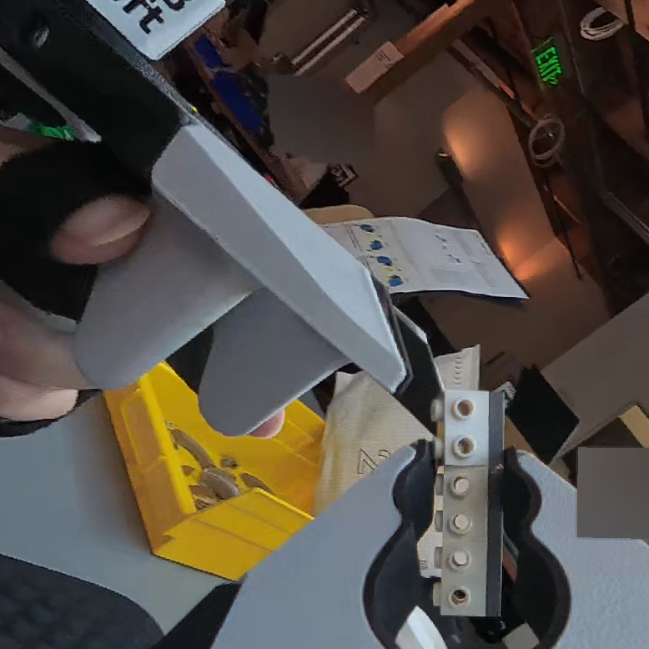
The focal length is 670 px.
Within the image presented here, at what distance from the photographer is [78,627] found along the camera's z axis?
1.265 ft

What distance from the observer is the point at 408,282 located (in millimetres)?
1266

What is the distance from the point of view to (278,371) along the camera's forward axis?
19.2 centimetres

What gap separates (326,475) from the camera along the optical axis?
750mm

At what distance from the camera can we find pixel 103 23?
0.675 feet

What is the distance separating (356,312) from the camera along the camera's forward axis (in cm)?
14.2

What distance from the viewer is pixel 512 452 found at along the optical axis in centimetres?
12.1

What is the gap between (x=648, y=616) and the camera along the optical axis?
0.244ft
